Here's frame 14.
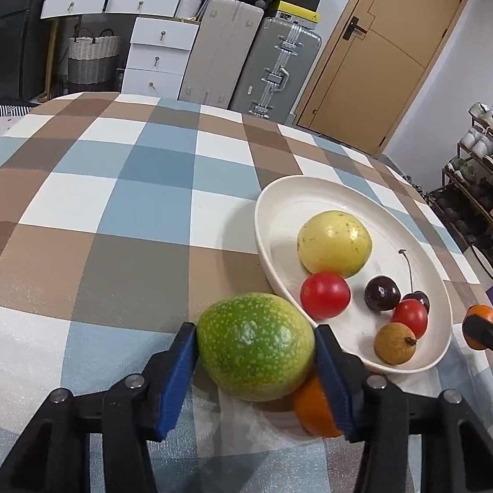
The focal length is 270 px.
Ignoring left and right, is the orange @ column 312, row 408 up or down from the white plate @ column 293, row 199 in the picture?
down

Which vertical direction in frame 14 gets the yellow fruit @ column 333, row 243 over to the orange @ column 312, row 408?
down

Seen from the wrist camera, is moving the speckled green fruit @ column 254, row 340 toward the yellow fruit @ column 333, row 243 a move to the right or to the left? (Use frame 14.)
right

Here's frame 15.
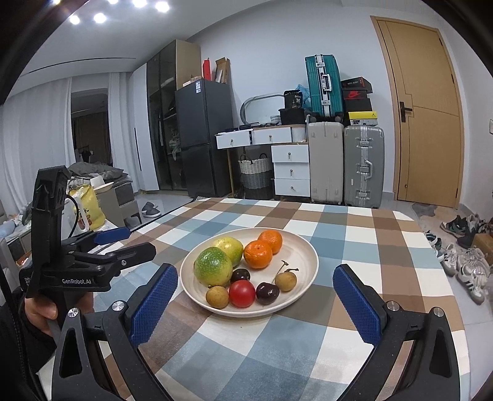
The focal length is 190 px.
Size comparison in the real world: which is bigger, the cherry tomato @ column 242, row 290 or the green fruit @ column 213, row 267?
the green fruit

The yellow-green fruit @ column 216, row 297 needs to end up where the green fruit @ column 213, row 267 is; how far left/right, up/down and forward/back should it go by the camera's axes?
left by 0.005 meters, up by 0.031 meters, forward by 0.015 meters

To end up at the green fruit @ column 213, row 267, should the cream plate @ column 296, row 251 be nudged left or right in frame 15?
left

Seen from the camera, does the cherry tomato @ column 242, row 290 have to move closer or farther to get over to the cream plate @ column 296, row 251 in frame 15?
farther

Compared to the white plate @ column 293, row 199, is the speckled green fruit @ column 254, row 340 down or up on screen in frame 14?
down

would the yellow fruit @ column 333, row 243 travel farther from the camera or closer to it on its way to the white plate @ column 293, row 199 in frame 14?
farther

